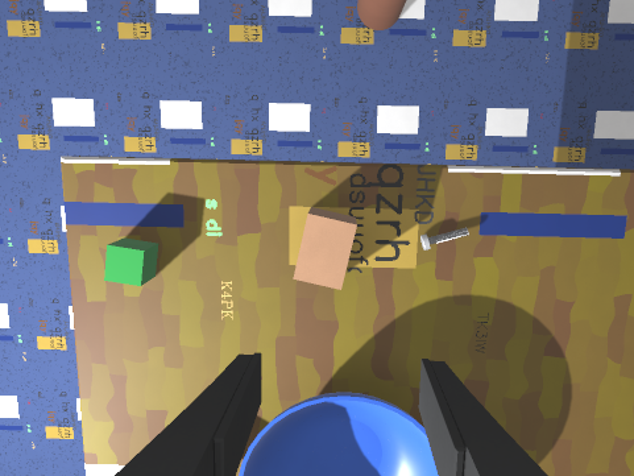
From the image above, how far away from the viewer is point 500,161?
96.2 centimetres

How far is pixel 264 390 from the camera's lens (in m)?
0.369

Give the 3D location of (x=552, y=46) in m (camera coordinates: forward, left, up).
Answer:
(0.913, -0.482, 0.390)

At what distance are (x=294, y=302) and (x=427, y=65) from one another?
749mm

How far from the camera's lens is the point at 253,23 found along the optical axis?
936 millimetres

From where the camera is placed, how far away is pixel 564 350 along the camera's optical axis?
350 mm

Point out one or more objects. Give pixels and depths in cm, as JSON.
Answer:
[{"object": "block", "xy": [326, 248], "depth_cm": 30.8}, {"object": "bolt", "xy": [442, 238], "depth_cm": 33.0}]

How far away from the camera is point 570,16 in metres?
0.901

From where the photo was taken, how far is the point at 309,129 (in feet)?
3.184

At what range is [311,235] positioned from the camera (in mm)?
307

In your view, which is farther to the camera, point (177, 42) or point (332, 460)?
point (177, 42)

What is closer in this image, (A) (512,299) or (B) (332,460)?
(A) (512,299)

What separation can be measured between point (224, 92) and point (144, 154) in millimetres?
219

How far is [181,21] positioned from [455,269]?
33.45 inches

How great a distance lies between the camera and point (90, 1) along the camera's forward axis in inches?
37.24

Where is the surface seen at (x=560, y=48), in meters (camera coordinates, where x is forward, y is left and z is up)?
(0.913, -0.498, 0.387)

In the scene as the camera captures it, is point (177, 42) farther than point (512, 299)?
Yes

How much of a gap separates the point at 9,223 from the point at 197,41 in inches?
22.71
